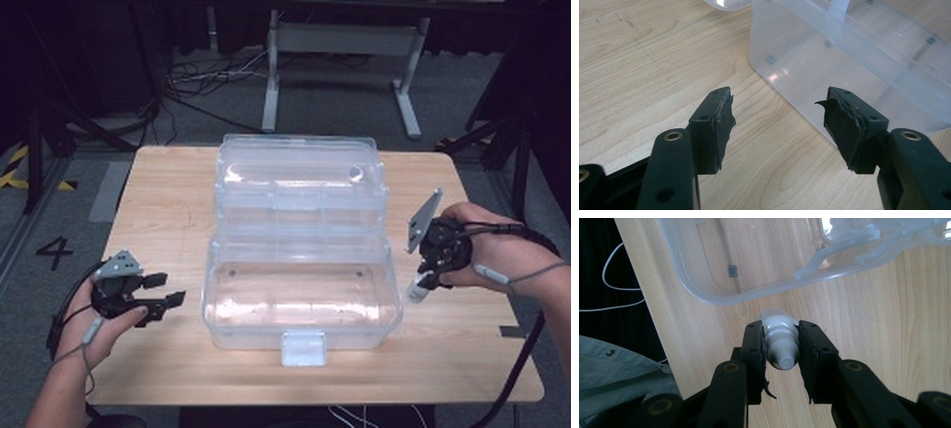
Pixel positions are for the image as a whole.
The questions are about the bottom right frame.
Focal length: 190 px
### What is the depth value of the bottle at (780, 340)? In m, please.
0.094 metres or so.

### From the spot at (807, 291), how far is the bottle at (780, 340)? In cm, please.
Estimated: 17.5 centimetres.

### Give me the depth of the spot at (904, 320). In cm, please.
Estimated at 27.4 centimetres.

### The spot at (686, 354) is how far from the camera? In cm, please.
Roughly 25.8 centimetres.

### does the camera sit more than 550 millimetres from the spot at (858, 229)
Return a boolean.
False

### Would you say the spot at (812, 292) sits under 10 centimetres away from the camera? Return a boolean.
False

